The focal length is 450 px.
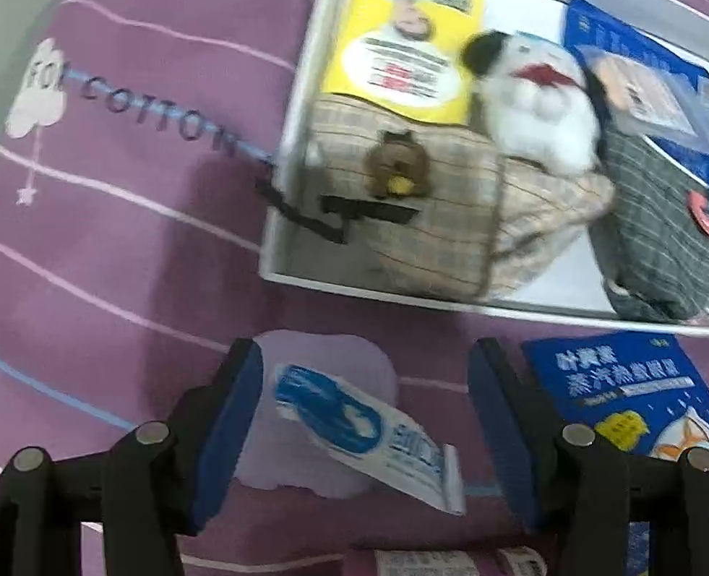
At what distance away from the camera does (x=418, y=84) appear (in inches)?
7.11

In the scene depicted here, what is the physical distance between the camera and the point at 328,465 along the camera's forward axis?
0.155 meters

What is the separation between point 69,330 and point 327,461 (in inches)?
4.46

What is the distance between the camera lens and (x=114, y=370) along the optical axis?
0.156m

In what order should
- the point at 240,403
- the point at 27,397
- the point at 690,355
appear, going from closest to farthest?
1. the point at 240,403
2. the point at 27,397
3. the point at 690,355

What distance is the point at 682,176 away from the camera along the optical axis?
16.3cm

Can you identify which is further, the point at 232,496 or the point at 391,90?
the point at 391,90

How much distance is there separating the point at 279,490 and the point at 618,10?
30.8 cm

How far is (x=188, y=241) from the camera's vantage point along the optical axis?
0.562 feet

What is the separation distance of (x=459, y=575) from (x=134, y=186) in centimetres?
19.1

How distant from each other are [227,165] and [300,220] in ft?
0.162

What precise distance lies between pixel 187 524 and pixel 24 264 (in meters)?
0.150

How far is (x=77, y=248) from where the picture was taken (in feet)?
0.519

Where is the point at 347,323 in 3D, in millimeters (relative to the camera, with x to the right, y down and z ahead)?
(-3, 14, 177)

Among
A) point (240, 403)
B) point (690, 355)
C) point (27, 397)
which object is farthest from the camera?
point (690, 355)

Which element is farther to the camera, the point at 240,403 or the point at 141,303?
the point at 141,303

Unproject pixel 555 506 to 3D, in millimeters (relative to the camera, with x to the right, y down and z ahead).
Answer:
(34, 39, 65)

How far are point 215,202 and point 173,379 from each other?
0.074m

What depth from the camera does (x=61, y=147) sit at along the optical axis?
0.160 metres

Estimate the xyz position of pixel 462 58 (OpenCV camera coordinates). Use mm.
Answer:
(51, -106, 184)

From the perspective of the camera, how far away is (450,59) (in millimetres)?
183

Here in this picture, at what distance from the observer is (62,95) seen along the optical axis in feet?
0.521

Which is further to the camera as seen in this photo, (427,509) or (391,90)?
(391,90)
